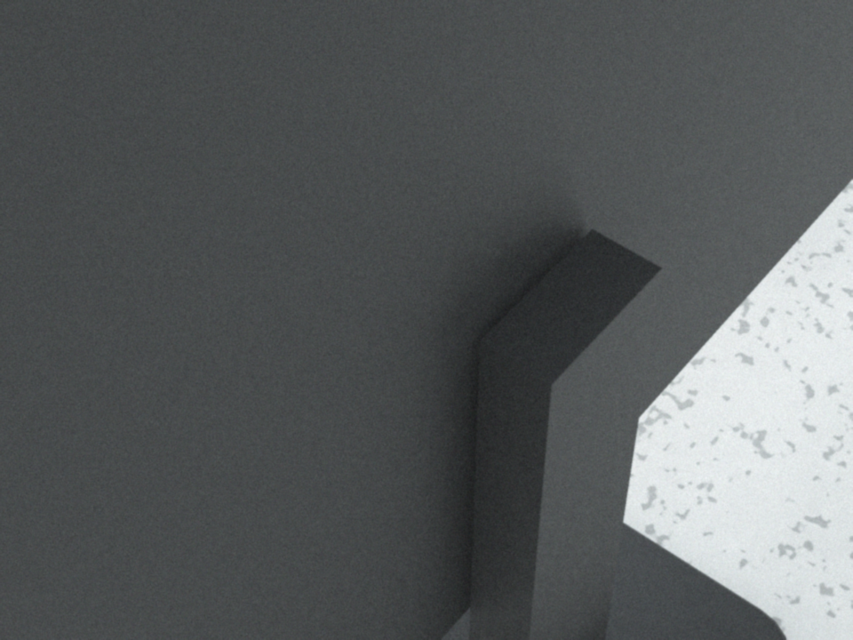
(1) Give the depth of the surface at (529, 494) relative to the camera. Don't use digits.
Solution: fifty-four centimetres
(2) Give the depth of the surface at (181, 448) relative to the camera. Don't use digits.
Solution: thirty-nine centimetres
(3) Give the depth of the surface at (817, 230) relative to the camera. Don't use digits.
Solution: ninety-one centimetres
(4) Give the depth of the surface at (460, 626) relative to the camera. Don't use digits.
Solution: seventy-five centimetres
